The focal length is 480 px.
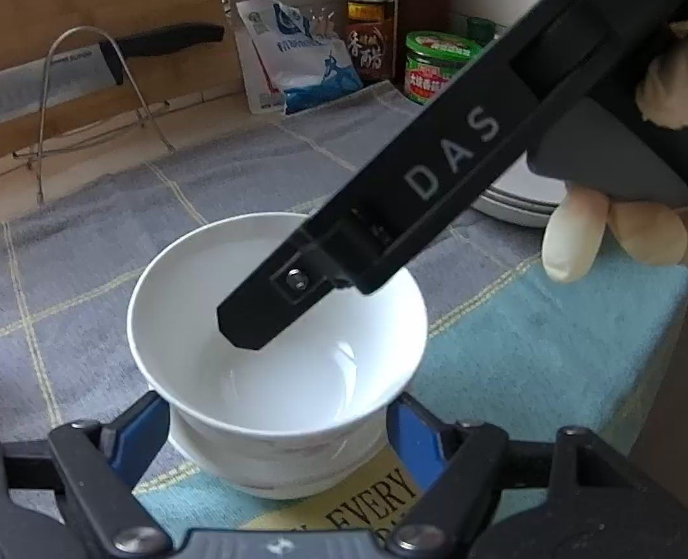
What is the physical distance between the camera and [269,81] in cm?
54.5

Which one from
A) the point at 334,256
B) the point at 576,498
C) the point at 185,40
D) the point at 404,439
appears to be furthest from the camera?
the point at 185,40

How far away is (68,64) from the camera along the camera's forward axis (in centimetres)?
36.6

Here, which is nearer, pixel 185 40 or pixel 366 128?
pixel 185 40

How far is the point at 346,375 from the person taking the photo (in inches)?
7.28

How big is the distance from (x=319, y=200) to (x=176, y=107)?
300 mm

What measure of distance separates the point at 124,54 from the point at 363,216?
42.7 centimetres

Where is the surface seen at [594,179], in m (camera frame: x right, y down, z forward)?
(0.074, -0.029, 0.123)

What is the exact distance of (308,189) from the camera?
1.356 feet

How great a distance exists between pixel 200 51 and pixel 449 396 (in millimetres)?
423

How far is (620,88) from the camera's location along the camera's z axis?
0.334 feet

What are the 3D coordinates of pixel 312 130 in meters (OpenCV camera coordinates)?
(-0.033, -0.164, 0.505)

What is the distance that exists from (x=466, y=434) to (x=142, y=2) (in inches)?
19.79

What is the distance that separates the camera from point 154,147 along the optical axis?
1.561 feet

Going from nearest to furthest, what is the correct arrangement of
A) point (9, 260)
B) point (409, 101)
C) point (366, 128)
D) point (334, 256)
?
1. point (334, 256)
2. point (9, 260)
3. point (366, 128)
4. point (409, 101)

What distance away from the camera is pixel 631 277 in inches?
13.32

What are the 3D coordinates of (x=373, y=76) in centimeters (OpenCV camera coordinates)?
(4.5, -27.2, 59.8)

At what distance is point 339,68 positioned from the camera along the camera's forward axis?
1.815 feet

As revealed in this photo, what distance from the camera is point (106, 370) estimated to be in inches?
9.89

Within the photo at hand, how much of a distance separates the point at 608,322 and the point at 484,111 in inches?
11.00

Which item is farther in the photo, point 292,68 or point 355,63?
point 355,63

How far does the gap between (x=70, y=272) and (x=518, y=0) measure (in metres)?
0.637

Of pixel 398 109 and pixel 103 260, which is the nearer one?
pixel 103 260
